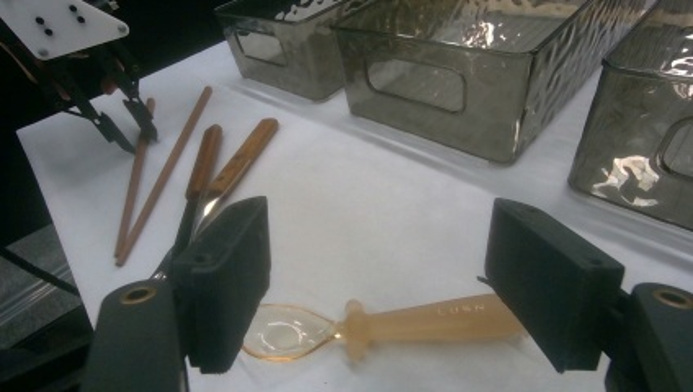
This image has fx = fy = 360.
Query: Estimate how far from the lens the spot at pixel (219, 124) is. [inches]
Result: 13.8 inches.
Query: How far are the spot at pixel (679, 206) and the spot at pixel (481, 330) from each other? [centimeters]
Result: Straight line: 11.8 centimeters.
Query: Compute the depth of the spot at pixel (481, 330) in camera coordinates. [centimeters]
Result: Depth: 15.0 centimeters.
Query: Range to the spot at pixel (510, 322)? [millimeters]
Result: Roughly 148 millimeters from the viewpoint.
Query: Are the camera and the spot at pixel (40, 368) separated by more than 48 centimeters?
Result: no
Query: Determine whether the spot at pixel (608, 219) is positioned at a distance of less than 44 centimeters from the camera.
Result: yes
